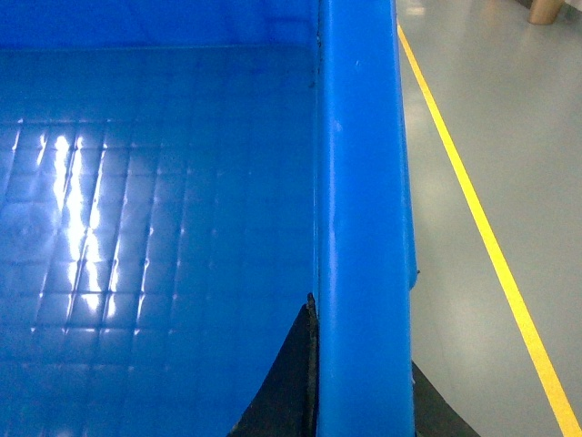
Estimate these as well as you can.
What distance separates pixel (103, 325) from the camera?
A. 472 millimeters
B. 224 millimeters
B.
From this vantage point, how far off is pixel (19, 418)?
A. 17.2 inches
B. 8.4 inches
B.
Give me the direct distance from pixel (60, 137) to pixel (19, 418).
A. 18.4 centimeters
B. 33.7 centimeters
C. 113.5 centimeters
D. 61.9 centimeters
A.
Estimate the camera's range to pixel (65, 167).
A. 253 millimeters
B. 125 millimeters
A.
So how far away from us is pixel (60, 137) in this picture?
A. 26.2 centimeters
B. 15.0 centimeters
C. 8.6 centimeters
A.
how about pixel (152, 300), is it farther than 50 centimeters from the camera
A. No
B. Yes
A.
